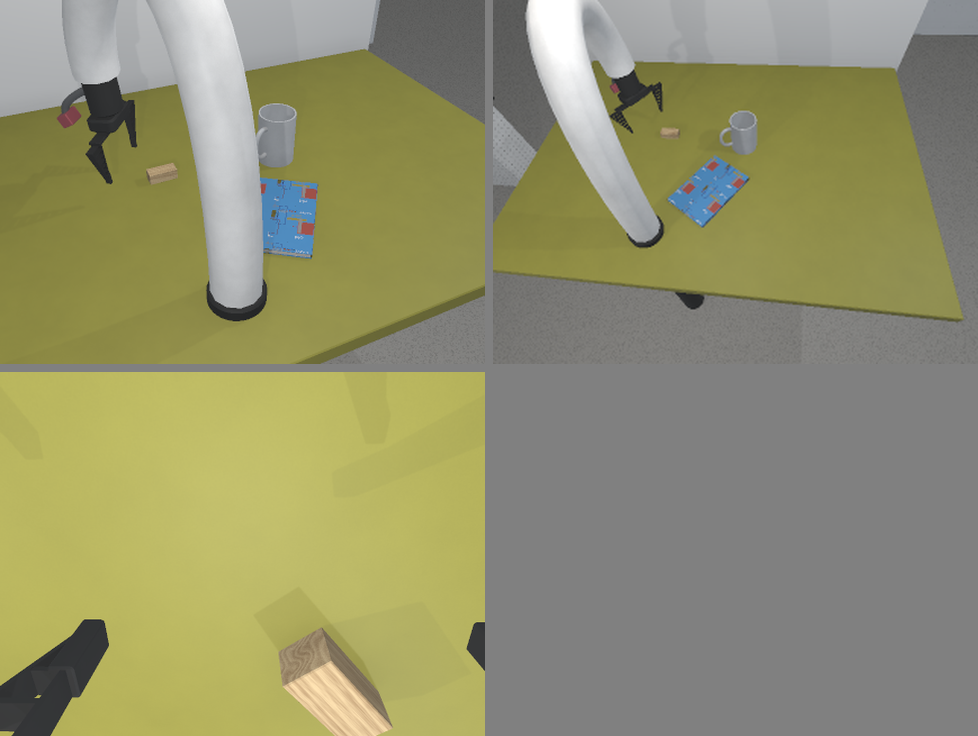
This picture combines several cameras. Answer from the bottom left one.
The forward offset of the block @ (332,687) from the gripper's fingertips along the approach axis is 1 inch.
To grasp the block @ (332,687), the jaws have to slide right.
